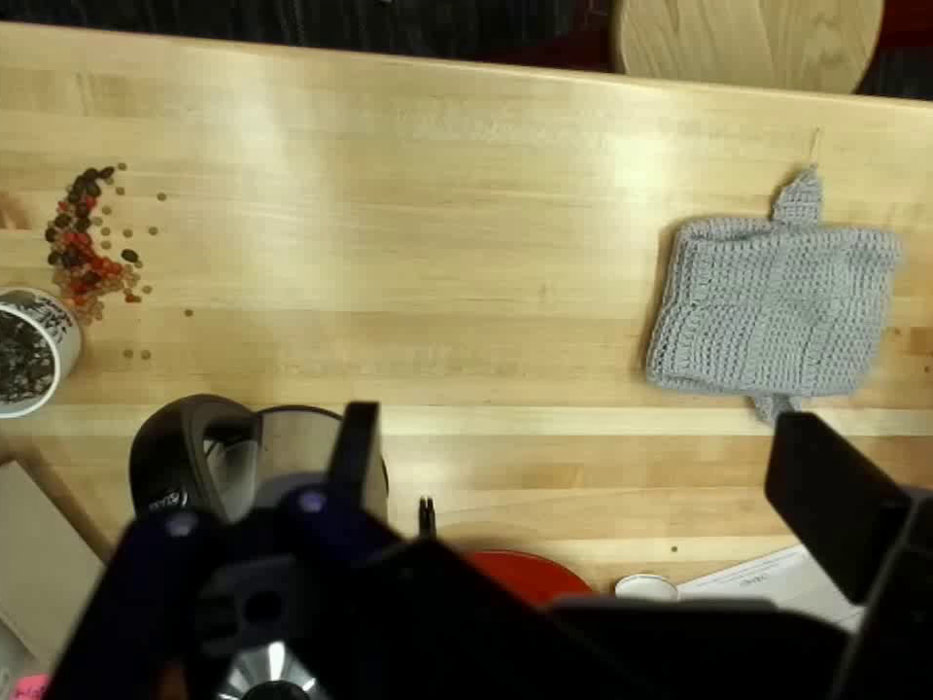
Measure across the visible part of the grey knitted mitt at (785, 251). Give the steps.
Actual size ~ 19.8 cm
Edges: (752, 402), (804, 168)
Size in the image = sqrt((804 - 752)**2 + (402 - 168)**2) = 240 px
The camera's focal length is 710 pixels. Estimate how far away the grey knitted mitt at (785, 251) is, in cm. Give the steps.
Depth = focal length * actual size / size in the image = 710 * 19.8 / 240 = 58.6 cm
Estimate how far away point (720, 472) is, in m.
0.656
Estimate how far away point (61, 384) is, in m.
0.538
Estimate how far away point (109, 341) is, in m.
0.532
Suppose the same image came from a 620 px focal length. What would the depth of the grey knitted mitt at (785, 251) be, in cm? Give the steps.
Depth = focal length * actual size / size in the image = 620 * 19.8 / 240 = 51.1 cm
